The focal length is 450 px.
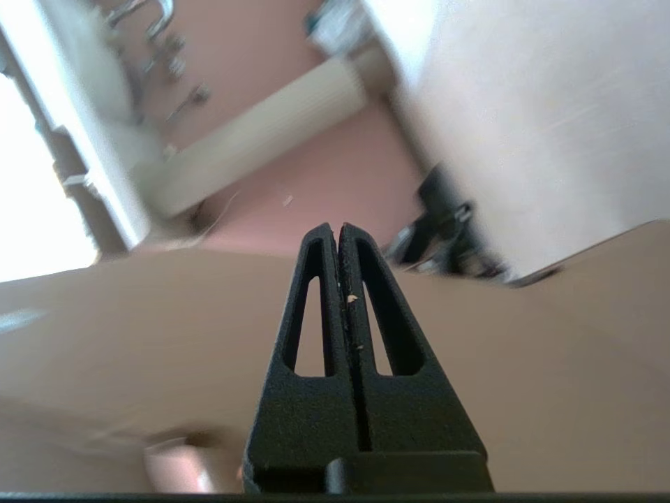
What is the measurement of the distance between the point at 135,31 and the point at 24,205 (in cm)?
77.2

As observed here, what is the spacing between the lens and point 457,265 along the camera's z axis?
1192mm

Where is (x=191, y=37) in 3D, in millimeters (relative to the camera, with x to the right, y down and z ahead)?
(-491, -730, 1498)

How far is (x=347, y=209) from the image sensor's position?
4.929 ft

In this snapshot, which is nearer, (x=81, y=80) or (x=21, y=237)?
(x=81, y=80)

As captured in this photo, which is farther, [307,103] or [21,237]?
[21,237]

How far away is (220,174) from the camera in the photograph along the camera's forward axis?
1273 mm

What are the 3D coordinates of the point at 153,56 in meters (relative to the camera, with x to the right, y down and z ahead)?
(-0.621, -0.663, 1.486)

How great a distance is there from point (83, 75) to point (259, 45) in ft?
1.913

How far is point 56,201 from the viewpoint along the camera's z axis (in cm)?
156.5

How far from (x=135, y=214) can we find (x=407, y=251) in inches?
28.41

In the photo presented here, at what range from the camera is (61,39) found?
1124mm

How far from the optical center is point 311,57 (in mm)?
1498

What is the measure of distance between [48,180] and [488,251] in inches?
60.01

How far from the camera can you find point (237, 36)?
1496mm

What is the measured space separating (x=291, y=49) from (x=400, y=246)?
2.514ft

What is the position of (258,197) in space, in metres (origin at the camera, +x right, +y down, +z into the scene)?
(-0.260, -0.182, 1.508)

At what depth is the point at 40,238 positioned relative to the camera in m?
1.612

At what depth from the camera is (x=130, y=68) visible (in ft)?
4.857

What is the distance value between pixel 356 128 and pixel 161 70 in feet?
2.310
